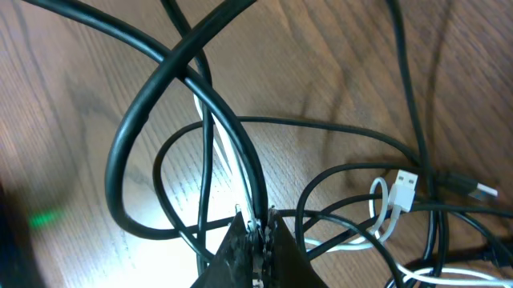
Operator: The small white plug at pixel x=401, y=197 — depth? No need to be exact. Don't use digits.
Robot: Sixteen centimetres
